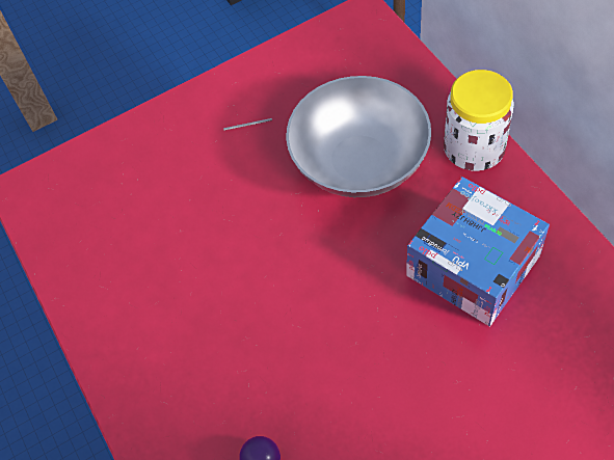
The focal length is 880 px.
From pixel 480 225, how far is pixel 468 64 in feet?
1.394

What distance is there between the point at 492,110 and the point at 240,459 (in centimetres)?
44.5

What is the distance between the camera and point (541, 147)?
3.924 feet

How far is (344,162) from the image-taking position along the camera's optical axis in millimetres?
1047

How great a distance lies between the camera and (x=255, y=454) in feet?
2.762

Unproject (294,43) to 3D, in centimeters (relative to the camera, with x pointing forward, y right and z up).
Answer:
(115.5, -1.6, 24.6)

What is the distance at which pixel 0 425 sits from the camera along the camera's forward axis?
1.917 m

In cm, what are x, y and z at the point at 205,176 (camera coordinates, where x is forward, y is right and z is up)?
(105.9, -12.2, 6.5)

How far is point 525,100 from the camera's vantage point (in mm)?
1171

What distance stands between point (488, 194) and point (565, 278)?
0.126 m

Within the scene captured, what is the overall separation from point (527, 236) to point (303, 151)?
28.2cm

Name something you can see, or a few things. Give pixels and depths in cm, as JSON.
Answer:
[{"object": "jar", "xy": [478, 119], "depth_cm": 94.6}, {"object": "ball", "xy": [260, 457], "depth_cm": 84.1}, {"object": "bowl", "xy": [358, 136], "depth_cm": 106.5}, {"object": "box", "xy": [476, 250], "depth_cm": 90.0}]

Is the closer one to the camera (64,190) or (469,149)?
(469,149)

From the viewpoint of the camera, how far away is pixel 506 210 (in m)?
0.921

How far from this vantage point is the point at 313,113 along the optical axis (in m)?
1.051

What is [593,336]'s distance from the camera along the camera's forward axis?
91.6 cm
